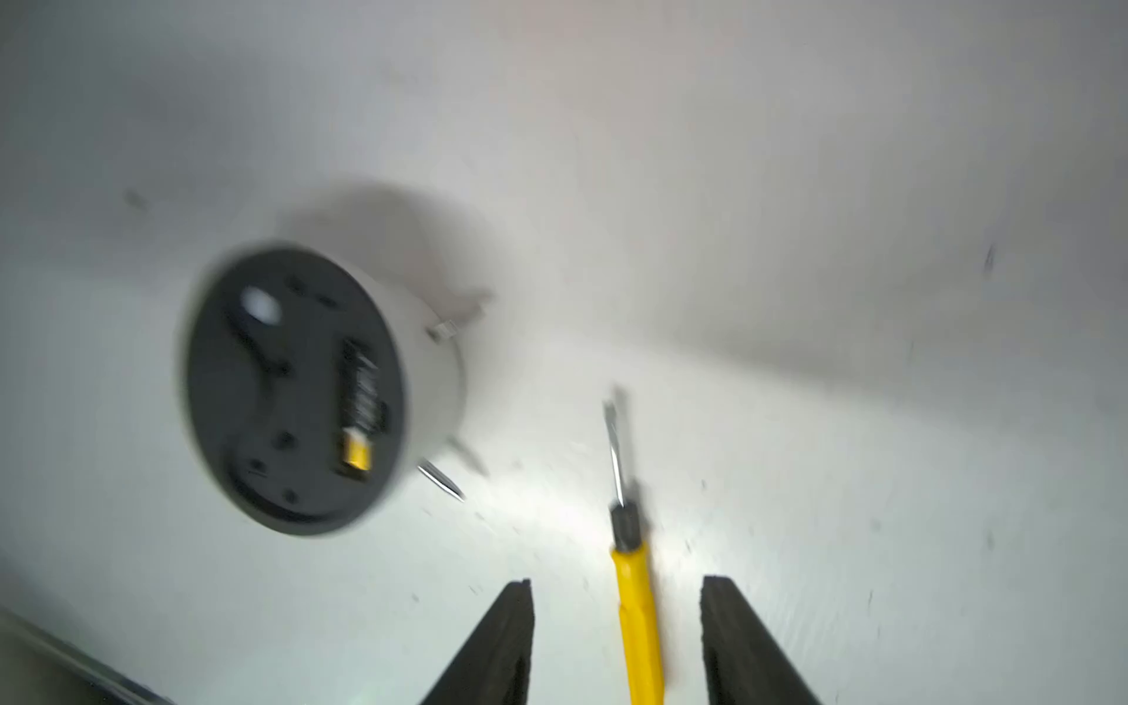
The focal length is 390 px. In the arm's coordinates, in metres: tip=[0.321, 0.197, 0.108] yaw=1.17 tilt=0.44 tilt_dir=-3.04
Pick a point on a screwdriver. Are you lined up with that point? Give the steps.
Screwdriver: at (635, 598)
Where the gripper would land: (647, 464)
Offset right in the picture ≈ -0.003 m
Offset up in the picture ≈ -0.057 m
Picture right, in the arm's axes = (cos(yaw), sin(yaw)) = (cos(1.17), sin(1.17)) = (0.390, 0.921)
Picture up, in the arm's axes = (-sin(yaw), cos(yaw)) = (-0.921, 0.390)
Move = offset right · picture right + offset up · picture up = -0.003 · (0.390, 0.921) + (-0.057) · (-0.921, 0.390) = (0.051, -0.025) m
Target = tip + move = (0.321, 0.197) + (0.051, -0.025) = (0.372, 0.172) m
Distance to move = √(0.051² + (-0.025)²) = 0.057 m
Lined up (within 0.02 m)? 0.057 ≥ 0.02, so no
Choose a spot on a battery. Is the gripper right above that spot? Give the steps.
Battery: at (359, 416)
Where the gripper would land: (647, 464)
Offset right in the picture ≈ -0.115 m
Offset up in the picture ≈ 0.026 m
Picture right, in the arm's axes = (cos(yaw), sin(yaw)) = (cos(1.17), sin(1.17)) = (0.390, 0.921)
Picture up, in the arm's axes = (-sin(yaw), cos(yaw)) = (-0.921, 0.390)
Move = offset right · picture right + offset up · picture up = -0.115 · (0.390, 0.921) + 0.026 · (-0.921, 0.390) = (-0.069, -0.096) m
Target = tip + move = (0.321, 0.197) + (-0.069, -0.096) = (0.252, 0.101) m
Distance to move = √((-0.069)² + (-0.096)²) = 0.118 m
Lined up (within 0.02 m)? 0.118 ≥ 0.02, so no
